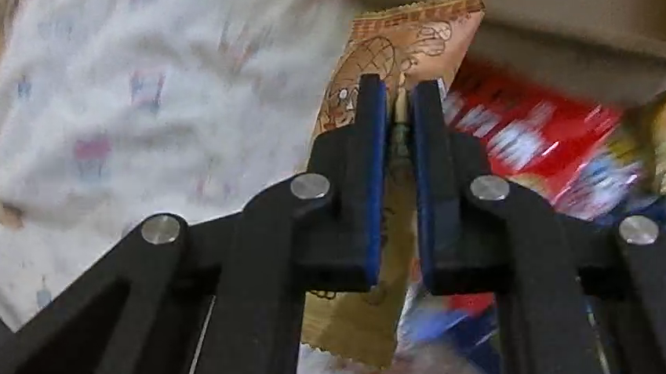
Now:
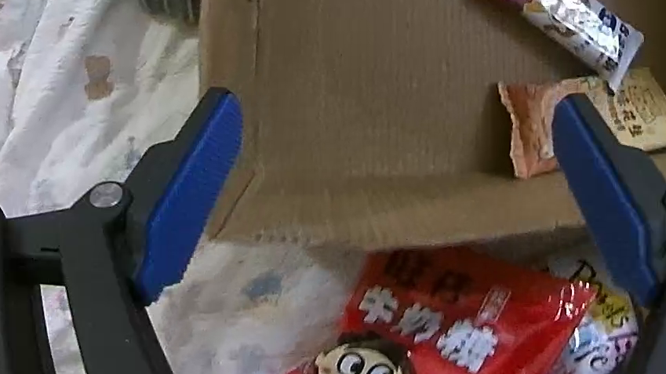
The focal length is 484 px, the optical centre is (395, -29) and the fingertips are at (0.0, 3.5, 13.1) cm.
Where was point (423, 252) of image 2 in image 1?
[484, 71]
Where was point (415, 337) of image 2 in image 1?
[476, 131]
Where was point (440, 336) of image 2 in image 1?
[497, 132]
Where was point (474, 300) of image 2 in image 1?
[525, 108]
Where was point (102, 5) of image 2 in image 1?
out of view
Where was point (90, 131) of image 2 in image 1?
out of view
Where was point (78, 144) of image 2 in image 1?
out of view
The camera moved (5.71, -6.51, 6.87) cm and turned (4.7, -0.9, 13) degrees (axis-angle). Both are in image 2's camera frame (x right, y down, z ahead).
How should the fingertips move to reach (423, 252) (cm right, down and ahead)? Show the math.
In image 1: (484, 71)
Lens distortion: too large to triangulate
Depth ≈ 19.9 cm
Right of the camera ≈ 1.3 cm
Down from the camera ≈ 13.2 cm
From the fingertips = (right, down, depth) - fingertips = (1.3, 13.2, 19.9) - (0.0, 3.5, 13.1) = (1.3, 9.7, 6.8) cm
Is that point where the fingertips would close? no
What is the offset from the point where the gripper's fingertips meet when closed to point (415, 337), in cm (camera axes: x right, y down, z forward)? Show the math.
In image 1: (476, 131)
Lens distortion: too large to triangulate
Depth ≈ 16.0 cm
Right of the camera ≈ 0.8 cm
Down from the camera ≈ 15.4 cm
From the fingertips = (right, down, depth) - fingertips = (0.8, 15.4, 16.0) - (0.0, 3.5, 13.1) = (0.8, 11.9, 2.9) cm
Is that point where the fingertips would close? no
